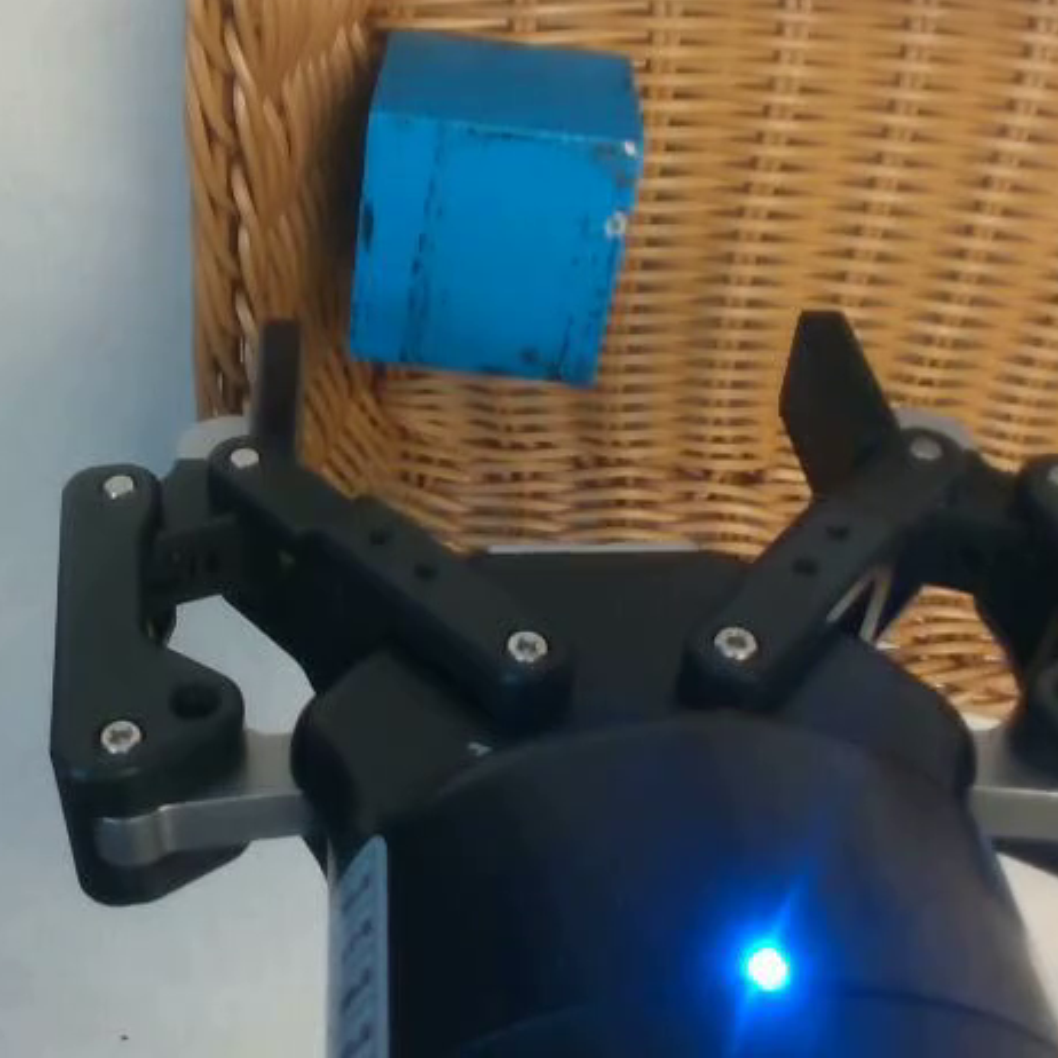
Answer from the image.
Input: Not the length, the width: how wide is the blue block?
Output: 4.8 centimeters
